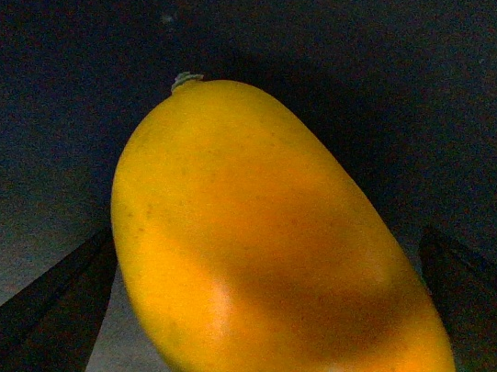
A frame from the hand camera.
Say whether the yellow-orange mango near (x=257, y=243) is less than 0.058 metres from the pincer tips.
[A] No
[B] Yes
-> B
